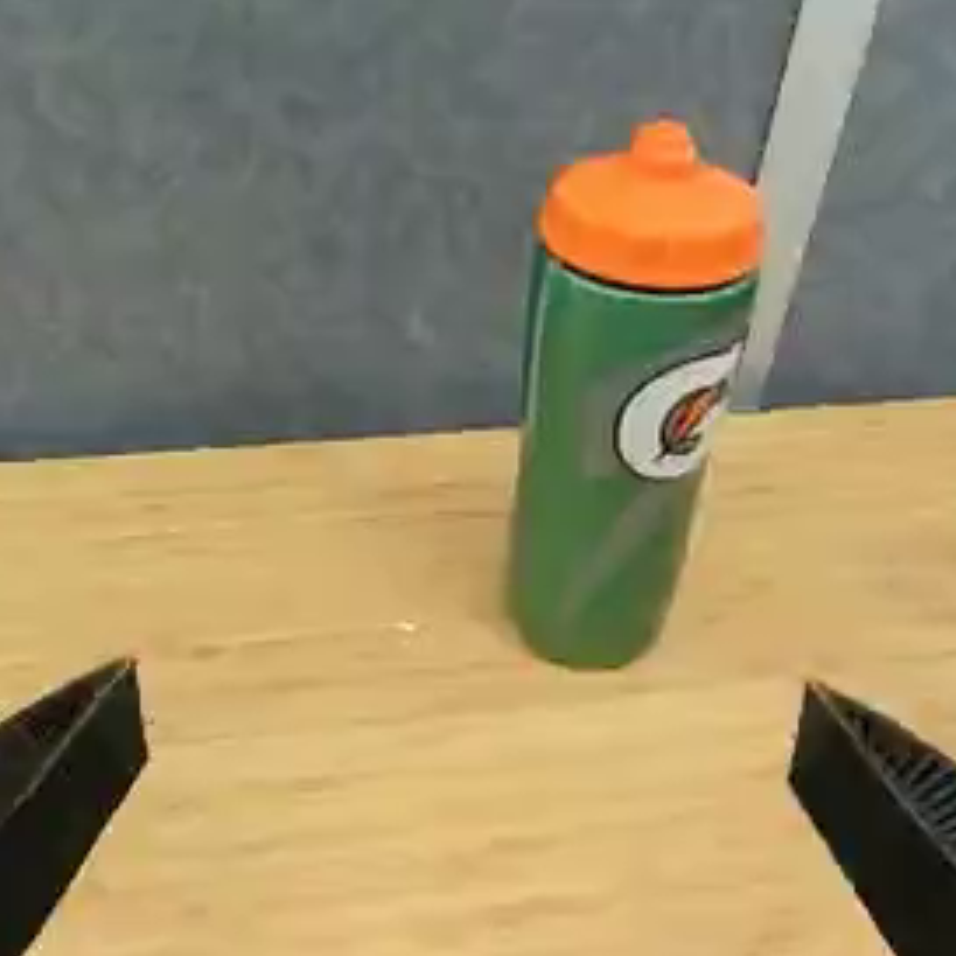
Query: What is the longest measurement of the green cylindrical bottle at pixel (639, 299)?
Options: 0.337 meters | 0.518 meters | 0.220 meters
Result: 0.220 meters
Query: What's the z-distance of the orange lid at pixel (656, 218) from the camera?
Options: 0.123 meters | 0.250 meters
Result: 0.250 meters
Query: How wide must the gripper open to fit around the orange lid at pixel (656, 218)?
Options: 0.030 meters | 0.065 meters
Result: 0.065 meters
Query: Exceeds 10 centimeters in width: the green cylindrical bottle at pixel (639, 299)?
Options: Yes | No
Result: No
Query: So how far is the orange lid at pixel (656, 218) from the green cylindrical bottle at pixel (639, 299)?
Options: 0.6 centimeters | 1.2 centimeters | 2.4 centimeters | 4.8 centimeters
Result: 2.4 centimeters
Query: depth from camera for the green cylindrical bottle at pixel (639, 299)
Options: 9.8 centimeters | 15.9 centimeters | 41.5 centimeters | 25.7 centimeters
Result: 25.7 centimeters
